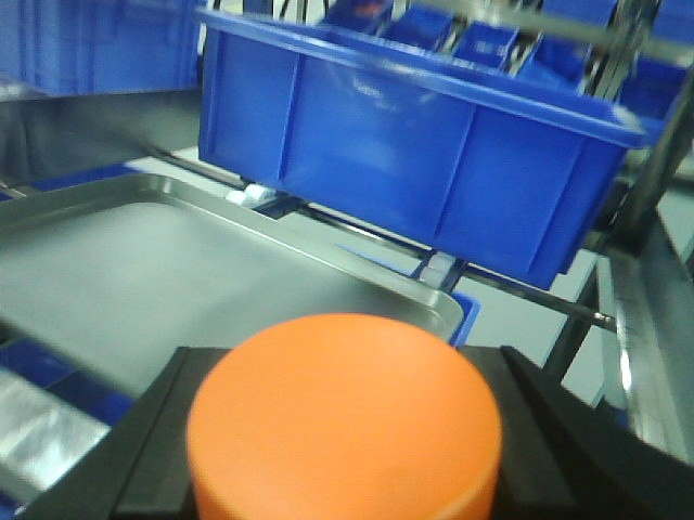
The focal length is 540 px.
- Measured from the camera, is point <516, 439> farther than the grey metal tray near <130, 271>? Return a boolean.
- False
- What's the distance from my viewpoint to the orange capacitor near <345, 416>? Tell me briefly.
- Maybe 7.6 centimetres.
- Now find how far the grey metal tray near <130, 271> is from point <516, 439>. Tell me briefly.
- Around 35.9 centimetres, point to point.
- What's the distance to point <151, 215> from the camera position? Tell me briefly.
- About 49.1 centimetres from the camera.
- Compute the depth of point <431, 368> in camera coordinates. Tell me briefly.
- 8.8 centimetres from the camera.
